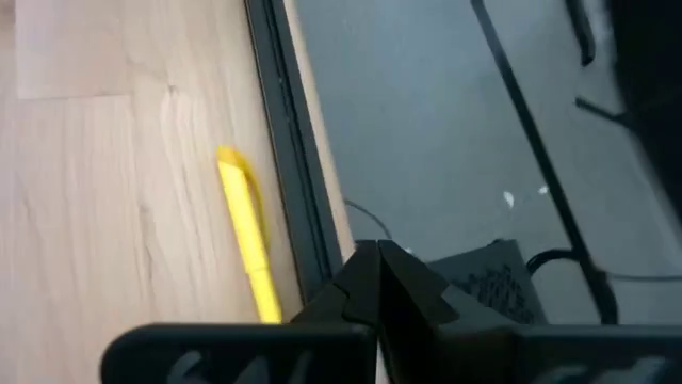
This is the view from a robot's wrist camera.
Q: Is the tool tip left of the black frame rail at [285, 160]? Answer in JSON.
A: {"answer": false}
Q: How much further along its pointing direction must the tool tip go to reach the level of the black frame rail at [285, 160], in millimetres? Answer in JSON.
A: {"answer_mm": 70}
